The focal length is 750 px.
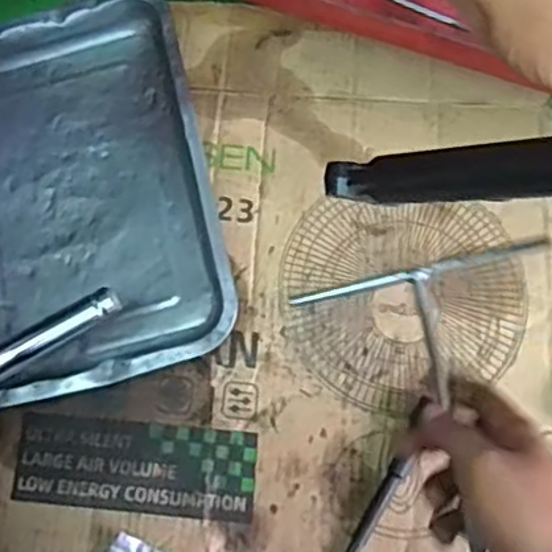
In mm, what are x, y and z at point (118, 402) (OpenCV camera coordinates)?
(-137, 106, 669)

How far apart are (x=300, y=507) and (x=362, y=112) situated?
35.8 cm

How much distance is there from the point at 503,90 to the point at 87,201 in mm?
412

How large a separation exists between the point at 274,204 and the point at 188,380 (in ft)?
0.582

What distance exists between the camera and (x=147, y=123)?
2.321ft

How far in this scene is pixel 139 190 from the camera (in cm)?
70.0

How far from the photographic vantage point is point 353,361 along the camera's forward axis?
67.9cm

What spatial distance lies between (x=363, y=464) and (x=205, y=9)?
0.463m

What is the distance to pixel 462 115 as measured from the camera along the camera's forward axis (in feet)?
2.354

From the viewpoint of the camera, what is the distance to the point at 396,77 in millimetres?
734

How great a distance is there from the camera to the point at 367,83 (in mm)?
733

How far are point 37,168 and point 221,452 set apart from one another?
314mm

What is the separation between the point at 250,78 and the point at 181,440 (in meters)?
0.343

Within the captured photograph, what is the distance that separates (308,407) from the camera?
670 millimetres

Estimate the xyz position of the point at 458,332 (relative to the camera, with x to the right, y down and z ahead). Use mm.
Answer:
(157, 45, 678)

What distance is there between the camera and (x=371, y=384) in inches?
26.55

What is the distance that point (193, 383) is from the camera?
675mm

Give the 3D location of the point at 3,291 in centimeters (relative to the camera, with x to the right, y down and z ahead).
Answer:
(-25.2, 1.3, 69.5)
